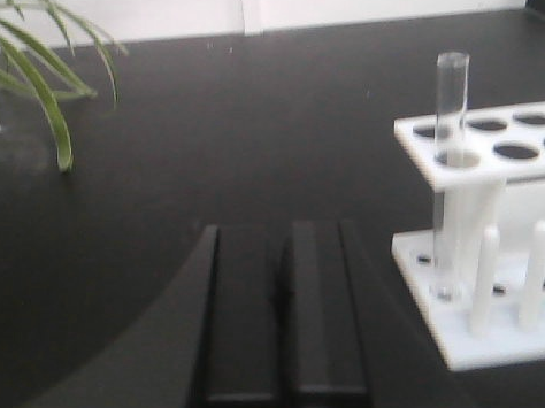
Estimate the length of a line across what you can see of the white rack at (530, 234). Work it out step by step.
Actual size: about 14.2 cm
Opposite edges: (516, 106), (544, 356)
Size in the image = sqrt((544 - 516)^2 + (356 - 106)^2) = 252 px
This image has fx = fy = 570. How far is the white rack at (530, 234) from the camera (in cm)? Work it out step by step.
Depth = focal length * actual size / size in the image = 570 * 14.2 / 252 = 32.1 cm
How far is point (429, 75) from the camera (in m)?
0.66
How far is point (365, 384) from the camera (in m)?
0.07
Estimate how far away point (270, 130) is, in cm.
55.4
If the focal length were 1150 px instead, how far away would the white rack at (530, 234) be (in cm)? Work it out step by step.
Depth = focal length * actual size / size in the image = 1150 * 14.2 / 252 = 64.8 cm
